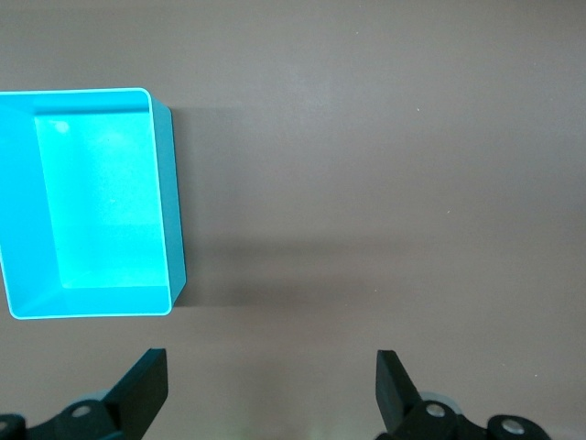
Who's closer to the camera, the spot at x=409, y=410 or the spot at x=472, y=304? Format: JSON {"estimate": "spot at x=409, y=410"}
Is the spot at x=212, y=414 nearer to the point the photo was taken from than the bin near x=174, y=211? Format: JSON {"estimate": false}
Not the pixel distance, the real one: how far is the spot at x=20, y=243 from the bin near x=174, y=211, in inches? A rough figure will do. Format: JSON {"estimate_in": 9}
